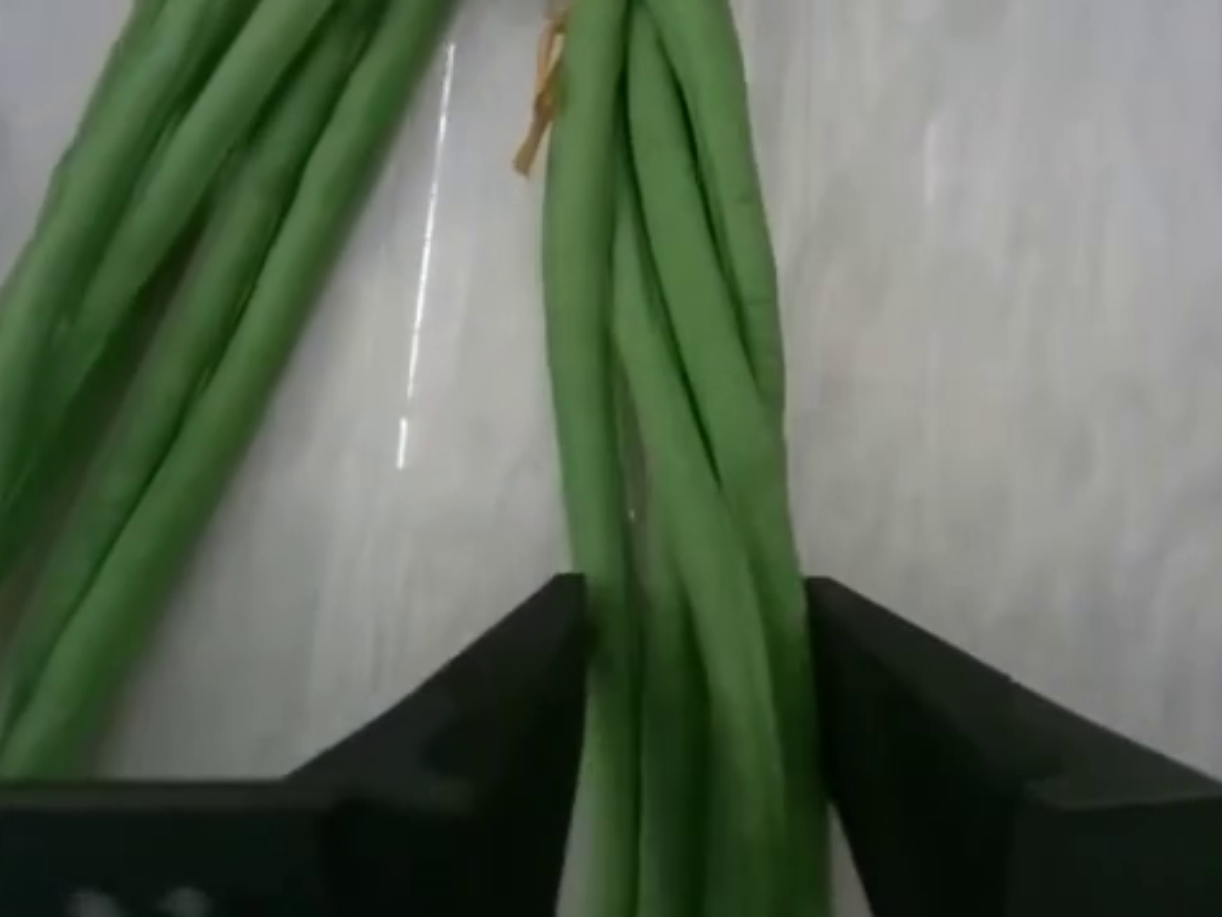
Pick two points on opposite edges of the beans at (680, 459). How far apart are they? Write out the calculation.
Physical size ≈ 3.0 cm
Edges: (562, 465), (786, 454)
Apparent size = sqrt((786 - 562)^2 + (465 - 454)^2) = 224 px
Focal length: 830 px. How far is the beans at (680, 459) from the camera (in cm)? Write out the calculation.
Distance = focal length * physical size / apparent size = 830 * 3.0 / 224 = 11.1 cm
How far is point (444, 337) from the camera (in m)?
0.122
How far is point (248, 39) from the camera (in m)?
0.118
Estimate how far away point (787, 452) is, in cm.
12.4
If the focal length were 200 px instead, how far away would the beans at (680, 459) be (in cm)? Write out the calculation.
Distance = focal length * physical size / apparent size = 200 * 3.0 / 224 = 2.7 cm
